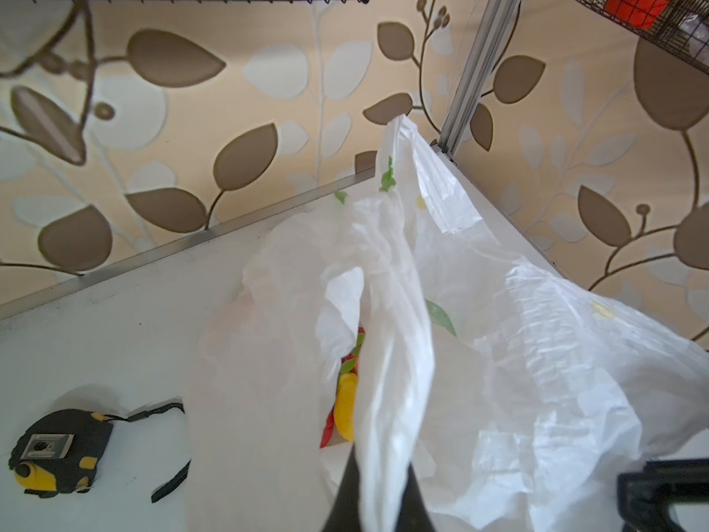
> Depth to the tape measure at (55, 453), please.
About 29.4 centimeters
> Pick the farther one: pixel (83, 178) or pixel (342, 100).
Pixel (342, 100)
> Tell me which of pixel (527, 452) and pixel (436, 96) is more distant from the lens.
Pixel (436, 96)
